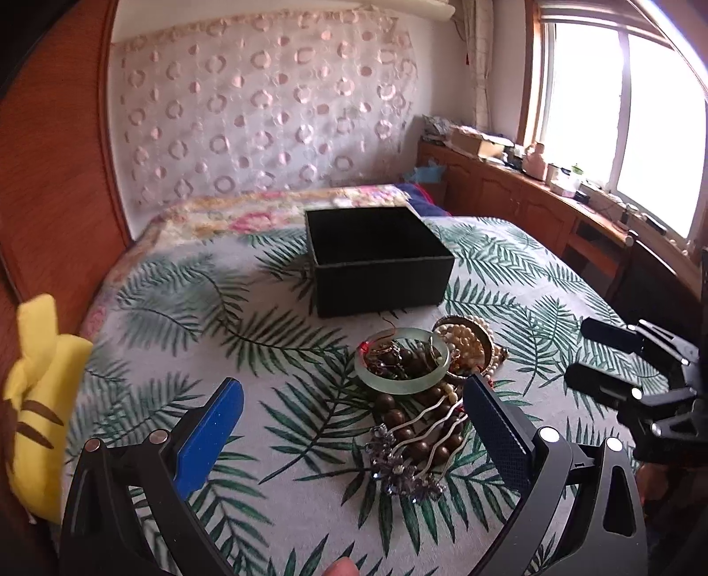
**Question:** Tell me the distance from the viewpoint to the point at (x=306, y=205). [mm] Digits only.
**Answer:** 1253

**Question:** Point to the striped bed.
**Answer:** Not in this picture.

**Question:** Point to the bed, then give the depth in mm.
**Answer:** (x=177, y=310), 251 mm

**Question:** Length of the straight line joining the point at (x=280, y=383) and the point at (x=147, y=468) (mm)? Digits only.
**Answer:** 152

